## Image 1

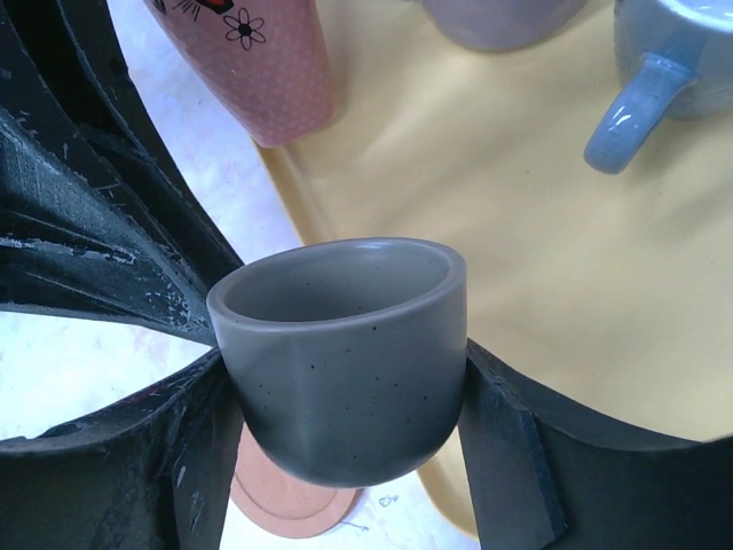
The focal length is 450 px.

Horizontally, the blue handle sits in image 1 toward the right.
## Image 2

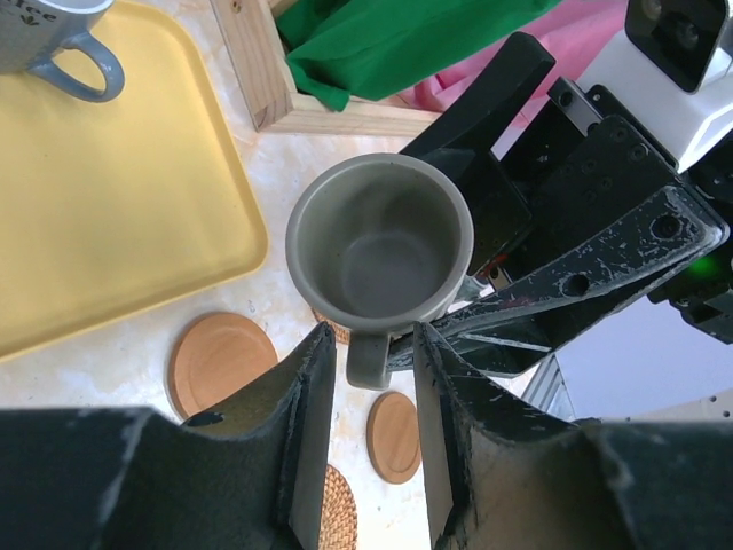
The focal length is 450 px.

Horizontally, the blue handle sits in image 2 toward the left.
